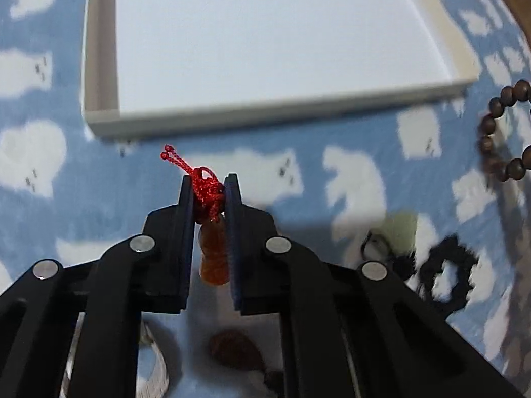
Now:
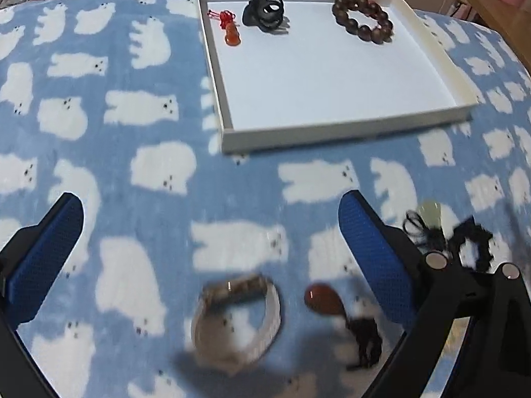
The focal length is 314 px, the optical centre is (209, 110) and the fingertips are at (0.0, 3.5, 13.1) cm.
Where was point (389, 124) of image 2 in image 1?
[350, 102]
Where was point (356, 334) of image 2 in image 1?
[275, 390]
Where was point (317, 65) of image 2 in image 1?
[255, 5]
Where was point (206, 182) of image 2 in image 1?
[78, 180]
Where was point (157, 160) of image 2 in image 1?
[21, 147]
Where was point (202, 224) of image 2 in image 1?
[70, 241]
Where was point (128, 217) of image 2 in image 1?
out of view
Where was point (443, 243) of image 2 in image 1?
[412, 271]
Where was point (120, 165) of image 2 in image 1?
out of view
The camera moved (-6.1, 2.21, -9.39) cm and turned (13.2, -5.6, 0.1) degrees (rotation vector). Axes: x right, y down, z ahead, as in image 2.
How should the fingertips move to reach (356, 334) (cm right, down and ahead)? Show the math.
Match in image 1: (275, 390)
Lens distortion: too large to triangulate
Estimated depth ~ 17.4 cm
Right of the camera ~ 11.2 cm
Down from the camera ~ 17.2 cm
From the fingertips = (right, down, depth) - fingertips = (11.2, 17.2, 17.4) - (0.0, 3.5, 13.1) = (11.2, 13.7, 4.3) cm
Would the fingertips close on that exact spot? no
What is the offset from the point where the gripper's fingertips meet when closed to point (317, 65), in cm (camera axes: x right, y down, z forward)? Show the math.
Match in image 1: (255, 5)
Lens distortion: too large to triangulate
Estimated depth ~ 35.1 cm
Right of the camera ~ 12.6 cm
Down from the camera ~ -5.3 cm
From the fingertips = (right, down, depth) - fingertips = (12.6, -5.3, 35.1) - (0.0, 3.5, 13.1) = (12.6, -8.8, 22.0) cm
Would the fingertips close on that exact spot? no
